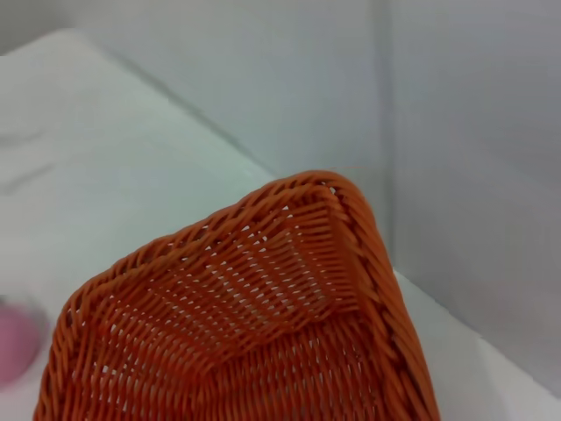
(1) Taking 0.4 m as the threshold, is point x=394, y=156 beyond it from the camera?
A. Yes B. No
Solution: B
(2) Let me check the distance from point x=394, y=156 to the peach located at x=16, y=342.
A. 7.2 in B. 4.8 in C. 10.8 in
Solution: C
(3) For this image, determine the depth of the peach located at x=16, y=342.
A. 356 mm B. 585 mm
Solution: A
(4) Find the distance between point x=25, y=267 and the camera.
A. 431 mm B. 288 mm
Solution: A
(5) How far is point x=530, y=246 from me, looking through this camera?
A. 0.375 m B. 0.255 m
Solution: B
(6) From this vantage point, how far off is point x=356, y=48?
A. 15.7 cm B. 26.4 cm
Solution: B
